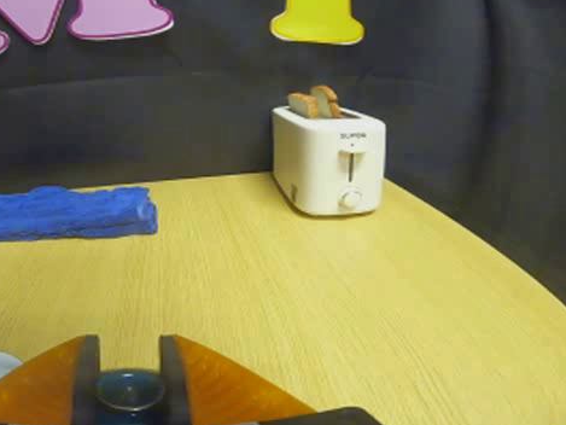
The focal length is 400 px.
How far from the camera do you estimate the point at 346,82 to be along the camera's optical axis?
25.82 inches

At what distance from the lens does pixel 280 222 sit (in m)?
0.55

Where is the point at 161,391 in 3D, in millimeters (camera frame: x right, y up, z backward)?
(-32, -62, -102)

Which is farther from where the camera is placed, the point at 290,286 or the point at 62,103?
the point at 62,103

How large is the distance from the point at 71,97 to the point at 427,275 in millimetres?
594

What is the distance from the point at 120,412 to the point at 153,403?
0.01 meters

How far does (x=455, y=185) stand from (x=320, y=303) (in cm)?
62.6

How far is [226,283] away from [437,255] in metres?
0.27

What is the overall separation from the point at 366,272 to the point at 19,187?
0.60 meters

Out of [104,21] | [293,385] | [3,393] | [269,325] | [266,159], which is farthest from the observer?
[266,159]

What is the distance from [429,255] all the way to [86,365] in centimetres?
44.8

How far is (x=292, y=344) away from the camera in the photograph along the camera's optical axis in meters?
0.33

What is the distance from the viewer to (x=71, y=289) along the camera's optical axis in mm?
383

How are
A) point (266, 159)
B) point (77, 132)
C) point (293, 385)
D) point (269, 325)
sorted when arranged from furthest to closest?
1. point (266, 159)
2. point (77, 132)
3. point (269, 325)
4. point (293, 385)

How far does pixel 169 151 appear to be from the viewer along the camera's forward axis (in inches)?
25.22

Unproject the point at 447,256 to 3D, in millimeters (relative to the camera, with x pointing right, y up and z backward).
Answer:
(219, -62, -470)

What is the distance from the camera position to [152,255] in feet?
1.51

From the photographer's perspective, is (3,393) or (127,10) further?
(127,10)

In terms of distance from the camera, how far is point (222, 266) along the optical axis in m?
0.45

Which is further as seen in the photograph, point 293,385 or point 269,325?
point 269,325

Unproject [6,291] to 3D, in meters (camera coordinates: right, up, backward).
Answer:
(-0.315, -0.113, -0.359)

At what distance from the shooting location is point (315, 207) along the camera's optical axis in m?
0.55

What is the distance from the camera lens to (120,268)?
16.87 inches
